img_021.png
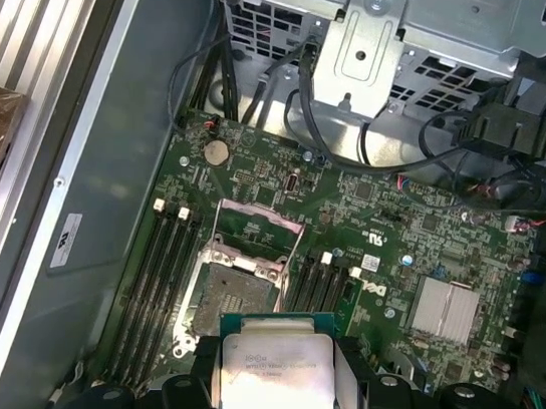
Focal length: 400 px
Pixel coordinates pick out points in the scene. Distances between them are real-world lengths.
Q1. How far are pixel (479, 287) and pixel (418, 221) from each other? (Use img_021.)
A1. 7.0 cm

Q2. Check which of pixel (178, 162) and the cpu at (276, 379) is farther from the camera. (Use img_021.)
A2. Pixel (178, 162)

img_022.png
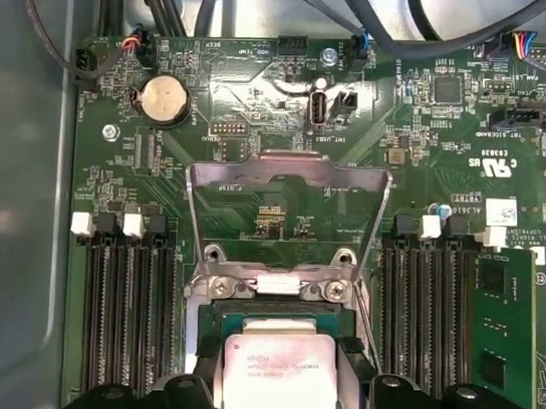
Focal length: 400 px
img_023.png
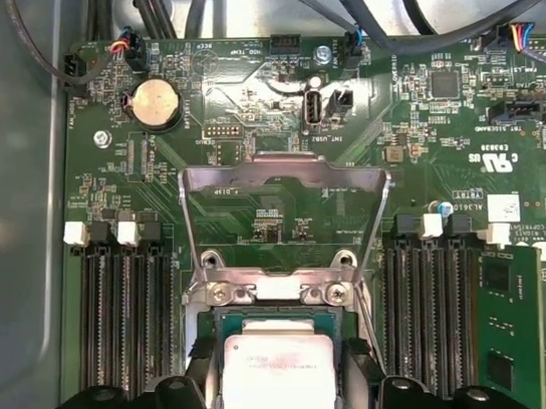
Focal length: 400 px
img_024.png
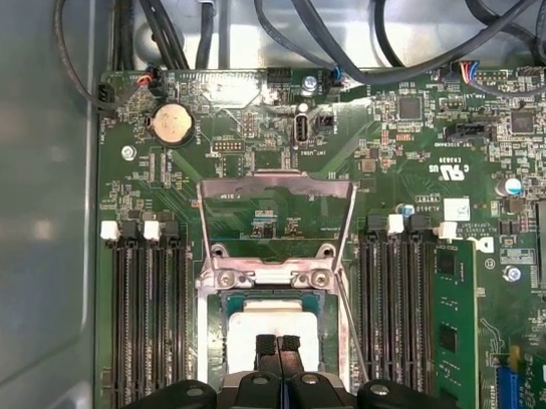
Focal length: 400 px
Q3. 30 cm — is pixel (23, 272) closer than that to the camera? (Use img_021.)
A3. Yes

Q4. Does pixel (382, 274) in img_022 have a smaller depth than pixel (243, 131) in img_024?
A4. Yes

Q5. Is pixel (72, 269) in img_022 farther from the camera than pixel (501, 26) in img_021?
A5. No

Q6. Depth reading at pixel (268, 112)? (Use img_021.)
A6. 34.1 cm

